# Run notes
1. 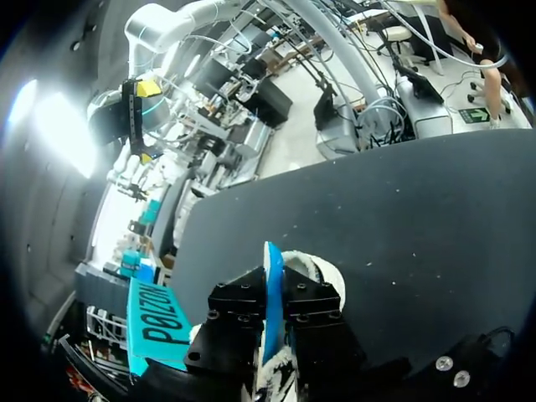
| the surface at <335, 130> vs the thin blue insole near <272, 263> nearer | the thin blue insole near <272, 263> |
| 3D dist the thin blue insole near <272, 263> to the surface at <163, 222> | 150.9 centimetres |
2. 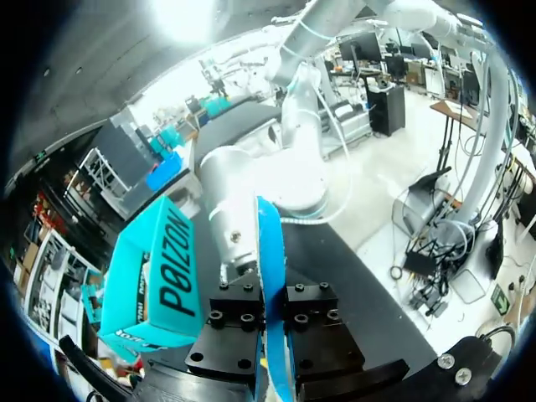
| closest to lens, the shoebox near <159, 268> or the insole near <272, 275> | the insole |
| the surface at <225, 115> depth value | 171.5 centimetres |
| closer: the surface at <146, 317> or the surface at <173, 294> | the surface at <173, 294> |
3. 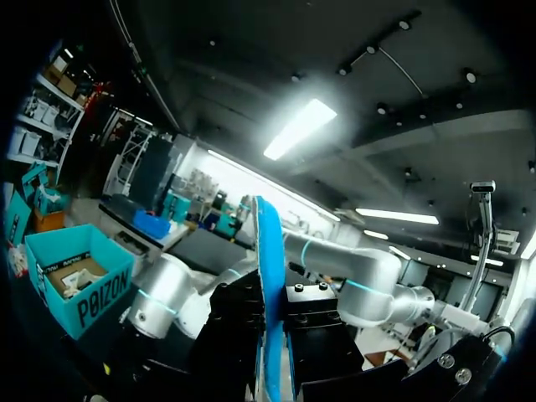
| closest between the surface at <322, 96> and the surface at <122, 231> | the surface at <122, 231> |
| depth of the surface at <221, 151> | 453.2 centimetres |
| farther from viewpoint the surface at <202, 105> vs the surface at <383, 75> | the surface at <202, 105> |
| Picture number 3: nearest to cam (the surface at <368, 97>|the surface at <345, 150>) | the surface at <368, 97> |
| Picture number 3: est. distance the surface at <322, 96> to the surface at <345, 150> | 94.3 centimetres |
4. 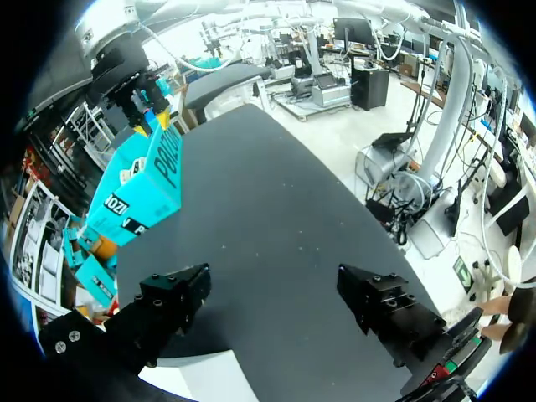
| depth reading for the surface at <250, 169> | 44.0 centimetres |
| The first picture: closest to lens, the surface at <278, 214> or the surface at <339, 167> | the surface at <339, 167> |
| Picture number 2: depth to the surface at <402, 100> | 136.0 centimetres |
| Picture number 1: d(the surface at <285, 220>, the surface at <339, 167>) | 10.4 centimetres |
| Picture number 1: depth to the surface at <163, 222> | 128.8 centimetres |
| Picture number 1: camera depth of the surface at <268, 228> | 27.0 centimetres |
